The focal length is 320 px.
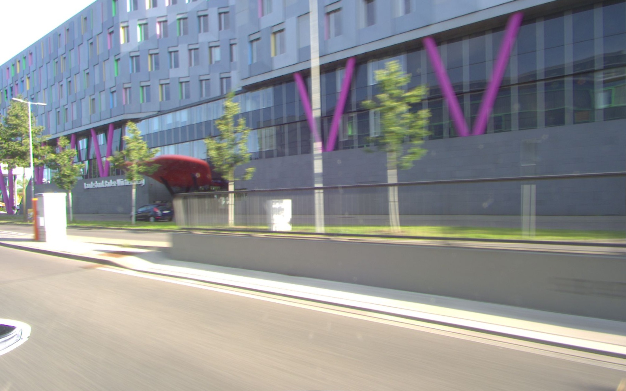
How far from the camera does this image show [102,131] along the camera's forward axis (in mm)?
46764

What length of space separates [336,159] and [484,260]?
832 inches

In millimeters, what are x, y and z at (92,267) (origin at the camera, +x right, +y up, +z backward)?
(-5263, -1525, -7617)

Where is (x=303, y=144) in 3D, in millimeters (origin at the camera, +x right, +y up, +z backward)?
(-849, 4833, -28158)

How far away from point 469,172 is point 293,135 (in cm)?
1493

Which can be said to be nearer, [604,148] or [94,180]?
[604,148]

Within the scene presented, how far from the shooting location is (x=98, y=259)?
8419 millimetres

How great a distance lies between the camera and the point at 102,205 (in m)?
44.3

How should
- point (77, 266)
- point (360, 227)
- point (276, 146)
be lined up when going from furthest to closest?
1. point (276, 146)
2. point (360, 227)
3. point (77, 266)

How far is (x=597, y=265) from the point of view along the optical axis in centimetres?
400

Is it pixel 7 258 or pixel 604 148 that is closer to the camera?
pixel 7 258

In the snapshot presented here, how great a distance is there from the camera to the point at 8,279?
6.48 m

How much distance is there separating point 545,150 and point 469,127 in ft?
15.0

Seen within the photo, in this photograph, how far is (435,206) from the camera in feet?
70.7

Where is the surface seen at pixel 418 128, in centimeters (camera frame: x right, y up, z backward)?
(425, 284, -1291)

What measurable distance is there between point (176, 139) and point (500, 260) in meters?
38.4

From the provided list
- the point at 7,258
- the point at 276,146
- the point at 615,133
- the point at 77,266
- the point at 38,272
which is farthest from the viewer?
the point at 276,146

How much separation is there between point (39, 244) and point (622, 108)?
91.8 feet

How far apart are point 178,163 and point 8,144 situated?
15.5m

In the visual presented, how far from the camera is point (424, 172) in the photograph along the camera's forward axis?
21.9m

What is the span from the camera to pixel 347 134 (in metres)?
26.0

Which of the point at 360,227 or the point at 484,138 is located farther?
the point at 484,138

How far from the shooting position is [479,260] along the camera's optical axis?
15.3 ft
